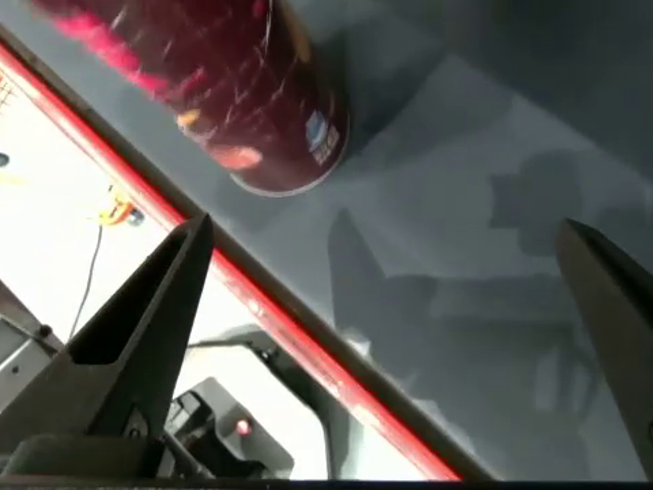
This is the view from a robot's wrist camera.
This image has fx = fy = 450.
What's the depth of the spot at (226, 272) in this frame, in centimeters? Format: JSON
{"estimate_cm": 23.4}
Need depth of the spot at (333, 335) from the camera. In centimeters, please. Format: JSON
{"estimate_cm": 21.6}
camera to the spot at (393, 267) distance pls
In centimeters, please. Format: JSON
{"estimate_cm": 21.6}
